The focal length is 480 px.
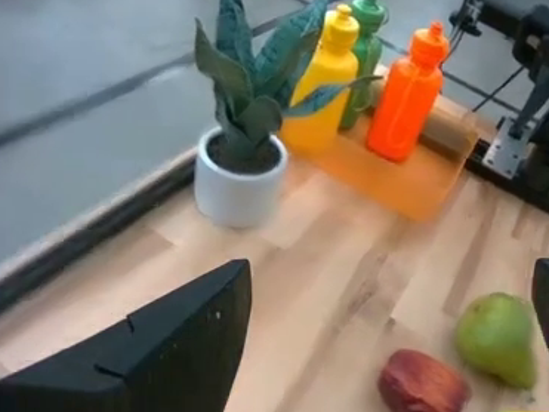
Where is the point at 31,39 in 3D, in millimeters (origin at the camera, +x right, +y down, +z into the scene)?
(-1052, -735, 2271)

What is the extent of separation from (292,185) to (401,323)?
0.220m

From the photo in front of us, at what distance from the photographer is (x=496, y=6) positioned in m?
0.894

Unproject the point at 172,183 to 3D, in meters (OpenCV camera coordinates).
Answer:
(-0.112, -0.026, 0.563)

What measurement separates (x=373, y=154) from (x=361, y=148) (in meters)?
0.018

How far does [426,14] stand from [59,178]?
290.9 centimetres

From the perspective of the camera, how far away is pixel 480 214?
0.637 metres

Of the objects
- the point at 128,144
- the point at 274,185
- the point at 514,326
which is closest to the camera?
the point at 514,326

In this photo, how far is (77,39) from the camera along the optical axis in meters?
2.334

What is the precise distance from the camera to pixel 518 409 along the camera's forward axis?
1.435ft

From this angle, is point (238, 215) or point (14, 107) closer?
point (238, 215)

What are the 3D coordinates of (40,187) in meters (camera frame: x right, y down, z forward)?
(-0.741, -0.061, 1.676)

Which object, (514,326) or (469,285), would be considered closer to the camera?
(514,326)

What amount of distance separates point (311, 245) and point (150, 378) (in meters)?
0.483

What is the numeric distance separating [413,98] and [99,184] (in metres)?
1.347

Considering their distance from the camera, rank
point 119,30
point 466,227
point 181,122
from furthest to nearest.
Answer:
1. point 119,30
2. point 181,122
3. point 466,227

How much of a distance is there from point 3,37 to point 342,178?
2.136 meters

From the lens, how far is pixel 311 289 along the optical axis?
1.648 feet

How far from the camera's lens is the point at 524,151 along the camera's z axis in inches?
28.70

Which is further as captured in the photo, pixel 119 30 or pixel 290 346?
pixel 119 30

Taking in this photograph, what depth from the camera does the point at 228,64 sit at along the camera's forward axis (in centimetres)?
40.1

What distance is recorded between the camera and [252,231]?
0.547m

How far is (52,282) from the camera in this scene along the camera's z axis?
0.464 m
